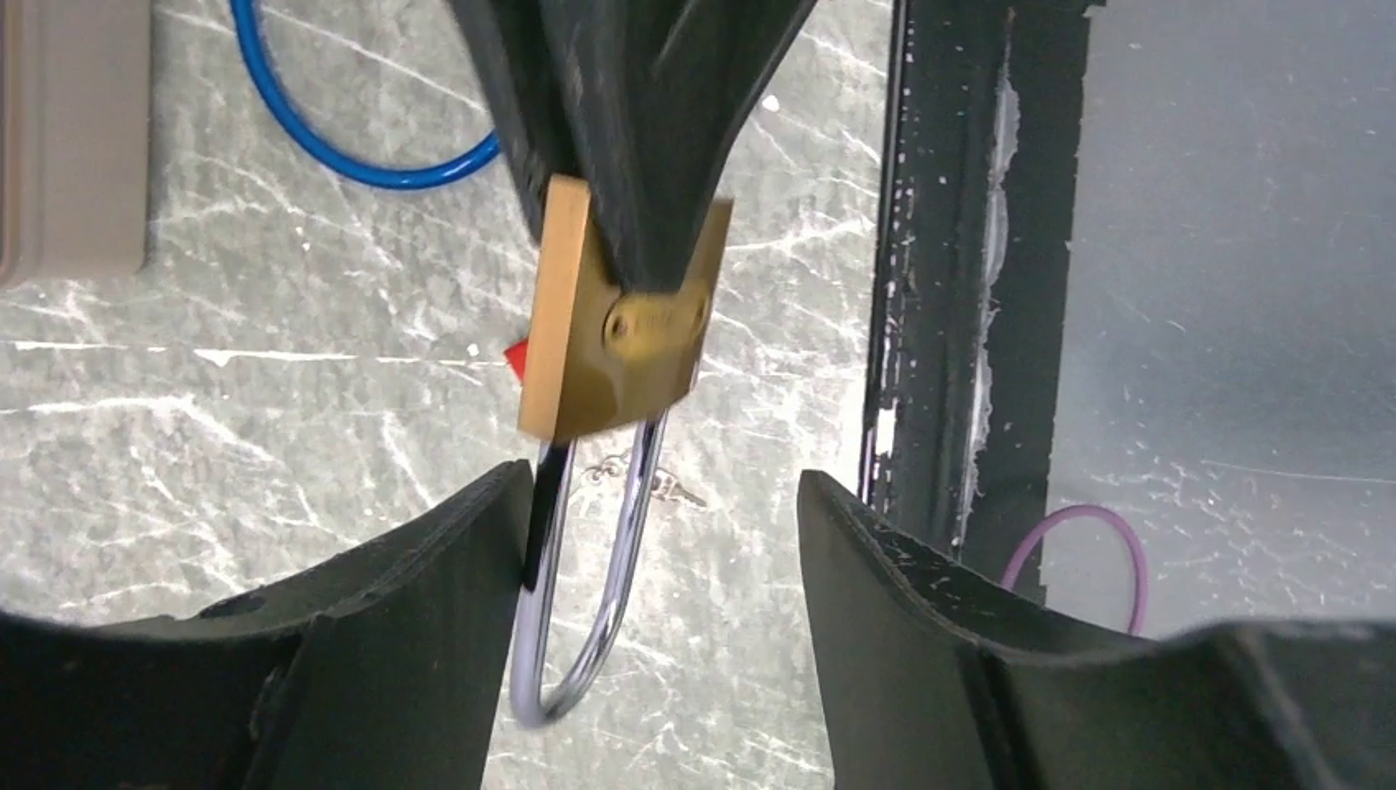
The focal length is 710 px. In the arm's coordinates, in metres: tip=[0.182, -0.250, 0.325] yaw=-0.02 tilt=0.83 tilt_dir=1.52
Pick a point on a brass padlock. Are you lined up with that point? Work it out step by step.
Brass padlock: pixel (613, 341)
Where the gripper would land if it went straight down: (674, 397)
Offset right in the picture ≈ -0.009 m
Offset up in the picture ≈ 0.029 m
Picture right, in the arm's axes = (cos(yaw), sin(yaw)) = (cos(-0.02), sin(-0.02)) = (1.000, -0.020)
Picture up, in the arm's axes = (-sin(yaw), cos(yaw)) = (0.020, 1.000)
Move = offset right × picture right + offset up × picture up = -0.009 × (1.000, -0.020) + 0.029 × (0.020, 1.000) = (-0.008, 0.029) m
Goal = tip + move = (0.182, -0.250) + (-0.008, 0.029) = (0.174, -0.221) m
Length of the move = √((-0.008)² + 0.029²) = 0.030 m
Lined up (within 0.02 m)? 0.030 ≥ 0.02, so no
